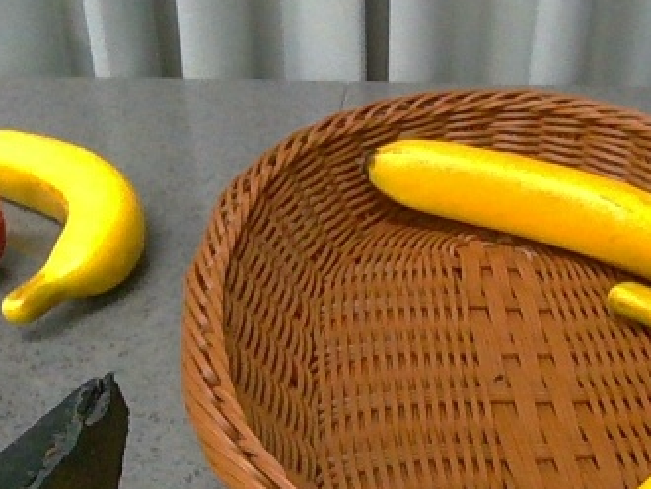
Query: What's the camera's distance to the spot at (91, 105)?
[A] 60 centimeters
[B] 40 centimeters
Result: A
Query: Let me check the distance from the spot at (476, 367) to the spot at (411, 20).
[A] 73 centimeters
[B] 38 centimeters
Result: B
Query: The spot at (79, 176) — depth?
[A] 21 centimeters
[B] 42 centimeters
Result: B
Query: Say which is nearer to the lens: the spot at (476, 367) or the spot at (411, 20).
[A] the spot at (476, 367)
[B] the spot at (411, 20)
Result: A
